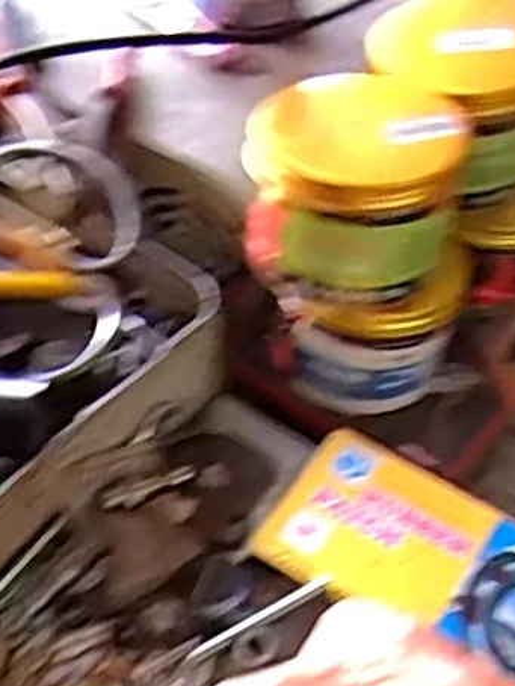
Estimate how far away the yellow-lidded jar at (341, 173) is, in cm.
38.0
